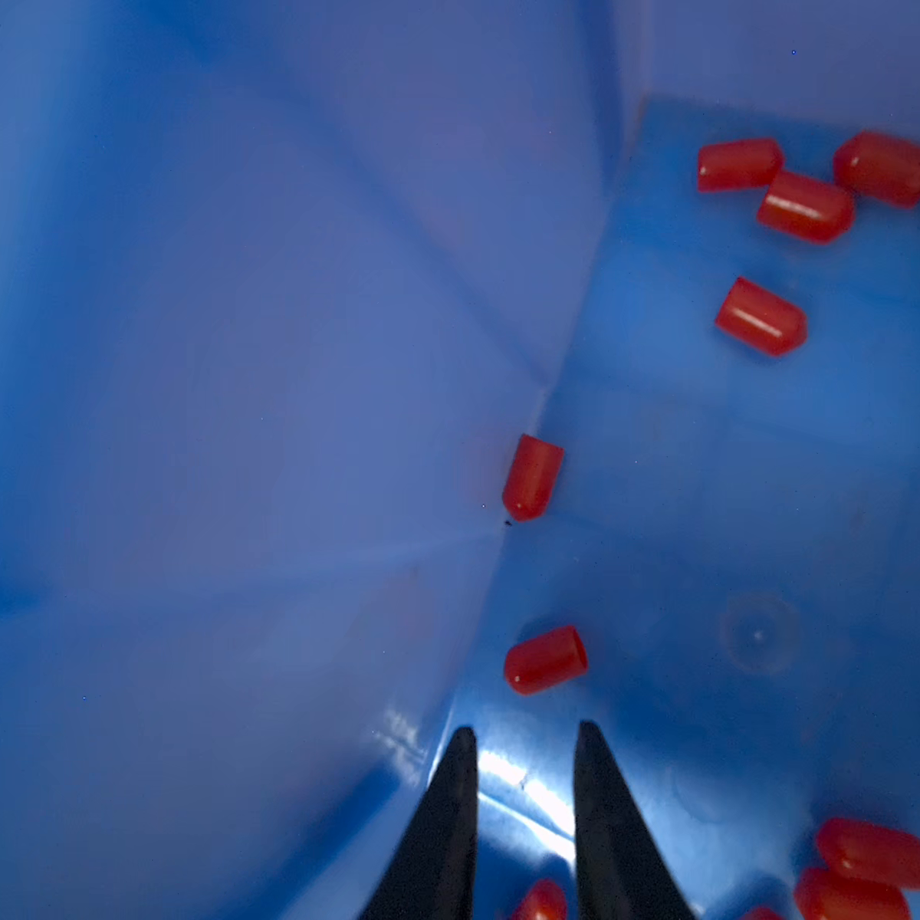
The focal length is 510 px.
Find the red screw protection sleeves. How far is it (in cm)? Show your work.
Location: (547, 660)
Edge pixels: (504, 677), (583, 646)
Size in the image = sqrt((583 - 504)^2 + (677 - 646)^2) = 85 px
Real size ≈ 2.0 cm
Distance from the camera = focal length * real size / size in the image = 510 * 2.0 / 85 = 12.0 cm
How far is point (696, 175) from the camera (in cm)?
12.5
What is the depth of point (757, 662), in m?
0.116
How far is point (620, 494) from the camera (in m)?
0.126
